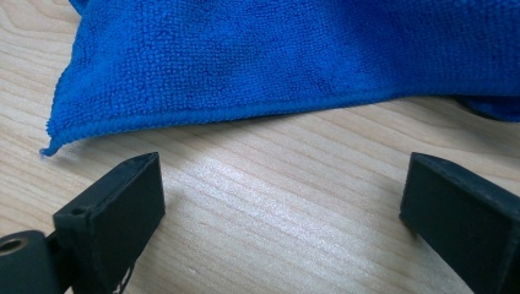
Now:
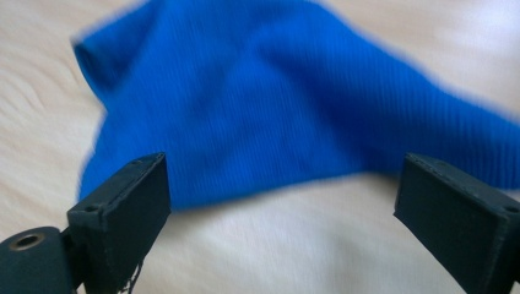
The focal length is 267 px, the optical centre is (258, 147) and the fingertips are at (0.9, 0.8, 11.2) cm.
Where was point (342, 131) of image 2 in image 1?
[369, 48]
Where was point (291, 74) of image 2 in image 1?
out of view
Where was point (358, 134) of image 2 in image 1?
[389, 49]
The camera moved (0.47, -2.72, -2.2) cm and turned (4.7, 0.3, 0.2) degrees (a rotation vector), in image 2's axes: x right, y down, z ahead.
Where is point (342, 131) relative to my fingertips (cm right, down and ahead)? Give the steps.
Match in image 1: (369, 48)
Lens distortion: small
Corrected for the turn = (369, 48) rotated by (-4.7, -0.3, -0.2) degrees = (364, 72)
Shift in y = 72 − 131 = -59 px
Pixels from centre = 72 − 147 = -75 px
Depth = (focal length × move down − pixels from centre × move ahead) ÷ shift = (267 × (-2.72) − (-75) × (-2.2)) ÷ (-59) = (-726.24 − 165) ÷ (-59) = -891.24 ÷ (-59) = 15.1 cm
Right of the camera = (x − centre x) × depth ÷ focal length = (342 − 258) × 15.1 ÷ 267 = 4.8 cm
Down from the camera = (y − centre y) × depth ÷ focal length = (131 − 147) × 15.1 ÷ 267 = -0.9 cm
Offset = (right, down, depth) − fingertips = (4.8, -0.9, 15.1) − (0.9, 0.8, 11.2) = (3.9, -1.7, 3.9) cm
Between the fingers? no
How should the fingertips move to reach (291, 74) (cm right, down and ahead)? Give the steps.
Match in image 1: out of view, so can't triangulate
Depth ≈ 16.4 cm
Right of the camera = (x − centre x) × depth ÷ focal length = (291 − 258) × 16.4 ÷ 267 = 2.0 cm
Down from the camera = (y − centre y) × depth ÷ focal length = (74 − 147) × 16.4 ÷ 267 = -4.5 cm
Offset = (right, down, depth) − fingertips = (2.0, -4.5, 16.4) − (0.9, 0.8, 11.2) = (1.1, -5.3, 5.2) cm
Between the fingers? no
